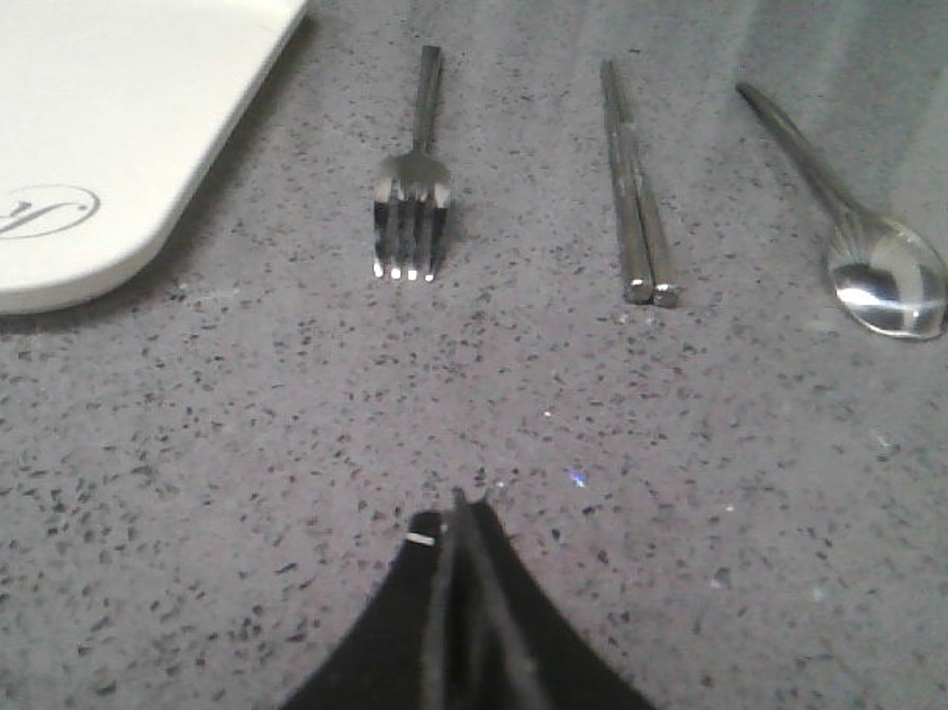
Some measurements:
[request] From the camera's view, is the claim 'the spoon at column 887, row 274 is not left of the slim silver utensil handle at column 432, row 53' mistaken?
[reply] no
[request] Does `assert z(the slim silver utensil handle at column 432, row 53) >= z(the spoon at column 887, row 274)` pass, with z the distance along the camera's optical axis?
[reply] yes
[request] In a swap of the silver fork at column 413, row 180 and the spoon at column 887, row 274, is the silver fork at column 413, row 180's trip across the image toward the left or right?
[reply] right
[request] Sweeping a ruler's edge top-to-bottom across the picture, which object does it meet first, the spoon at column 887, row 274 or the slim silver utensil handle at column 432, row 53?
[reply] the slim silver utensil handle
